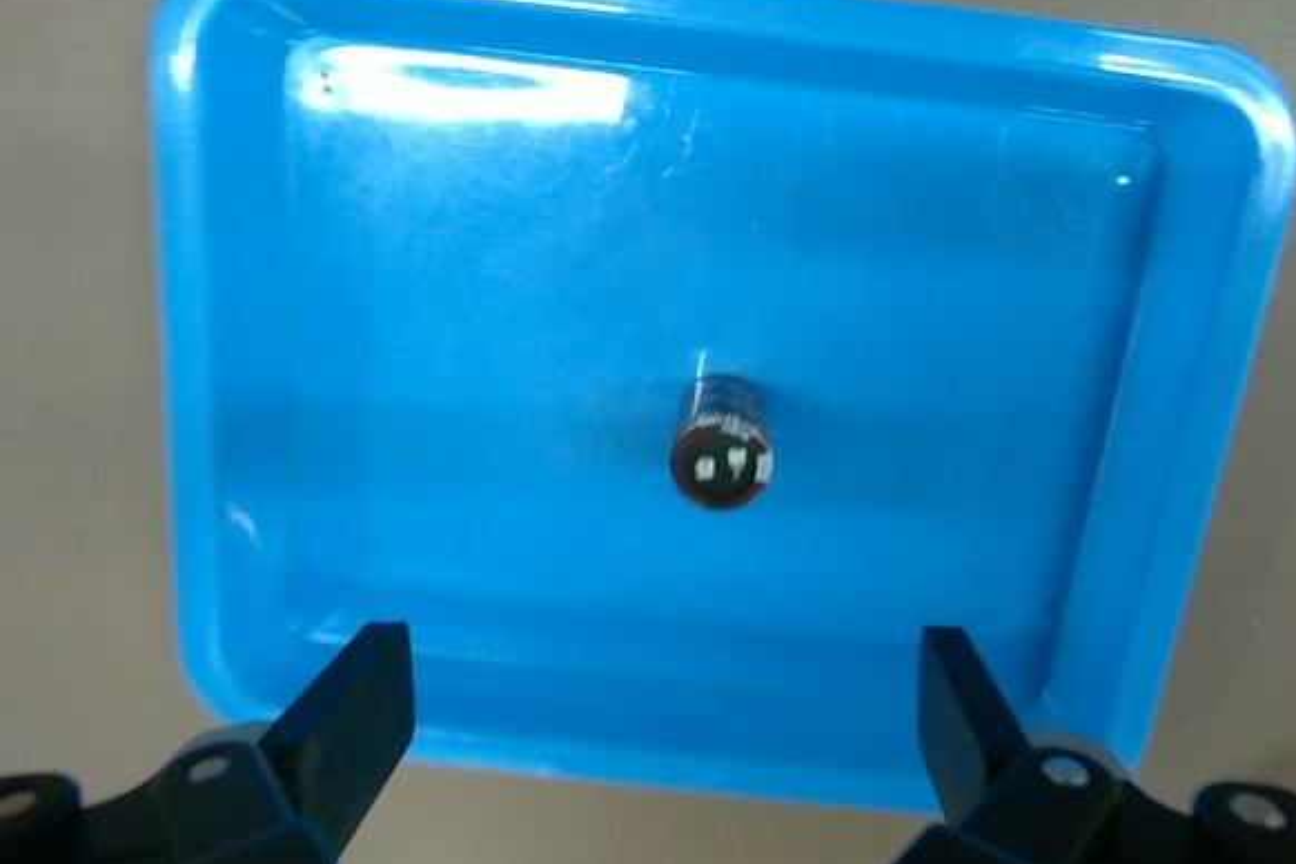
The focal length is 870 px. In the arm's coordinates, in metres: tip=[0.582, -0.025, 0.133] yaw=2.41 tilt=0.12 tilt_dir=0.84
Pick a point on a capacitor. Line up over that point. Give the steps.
Capacitor: pixel (724, 442)
Going straight down, the gripper lands at: (683, 499)
Gap right in the image ~ 0.013 m
Gap up in the image ~ 0.017 m
Image right, in the arm's axes = (cos(yaw), sin(yaw)) = (cos(2.41), sin(2.41)) = (-0.744, 0.668)
Image up, in the arm's axes = (-sin(yaw), cos(yaw)) = (-0.668, -0.744)
Move = gap right * image right + gap up * image up = 0.013 * (-0.744, 0.668) + 0.017 * (-0.668, -0.744) = (-0.021, -0.004) m
Goal = tip + move = (0.582, -0.025) + (-0.021, -0.004) = (0.561, -0.029) m
Distance to move = sqrt((-0.021)**2 + (-0.004)**2) = 0.021 m
Already lined up (within 0.02 m)? 0.021 >= 0.02, so no
